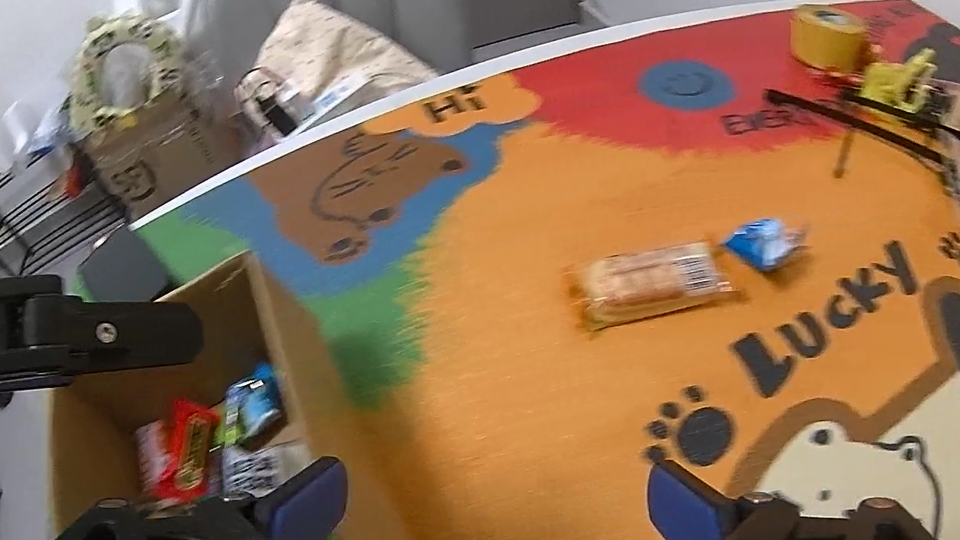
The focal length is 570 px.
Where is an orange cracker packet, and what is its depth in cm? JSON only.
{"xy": [652, 281], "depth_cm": 32.7}
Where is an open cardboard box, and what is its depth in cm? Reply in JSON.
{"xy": [272, 315], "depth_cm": 25.7}
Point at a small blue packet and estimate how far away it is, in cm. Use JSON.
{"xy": [765, 243], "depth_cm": 32.4}
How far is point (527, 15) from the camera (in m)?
1.912
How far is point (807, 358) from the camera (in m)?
0.307
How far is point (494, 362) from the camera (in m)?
0.342
